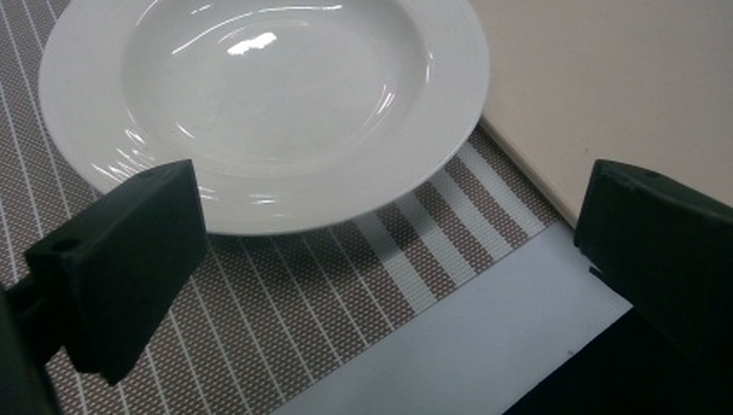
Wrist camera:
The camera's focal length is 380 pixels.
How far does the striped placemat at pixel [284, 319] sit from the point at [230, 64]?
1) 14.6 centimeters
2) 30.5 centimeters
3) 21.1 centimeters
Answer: 1)
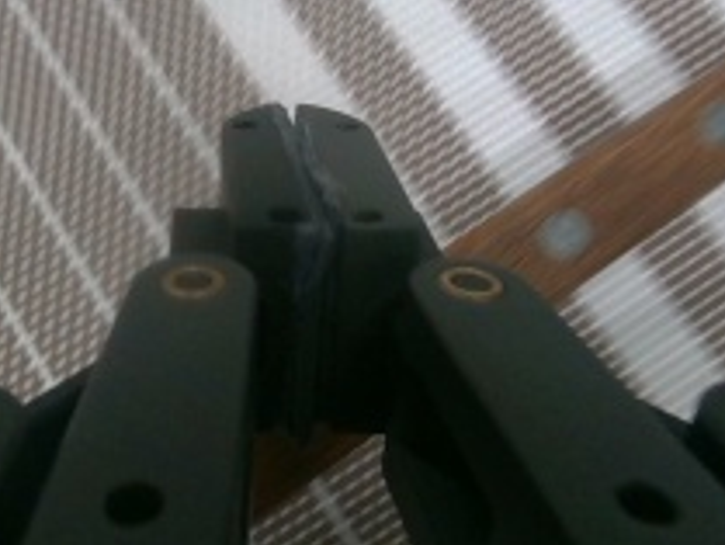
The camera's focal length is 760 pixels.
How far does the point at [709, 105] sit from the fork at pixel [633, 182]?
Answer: 1.9 centimeters.
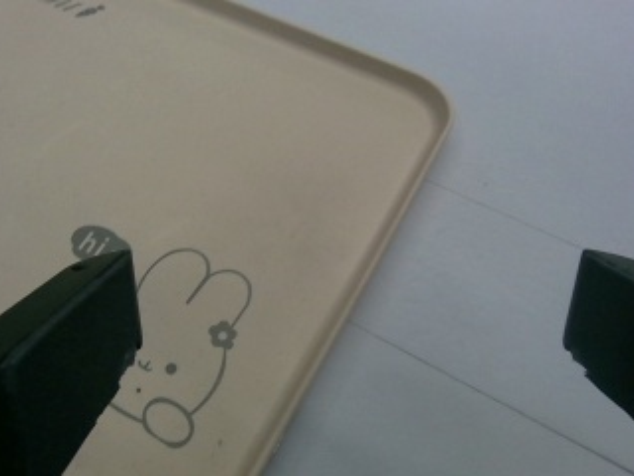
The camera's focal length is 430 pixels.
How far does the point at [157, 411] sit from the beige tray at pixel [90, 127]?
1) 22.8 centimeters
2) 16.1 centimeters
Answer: 2)
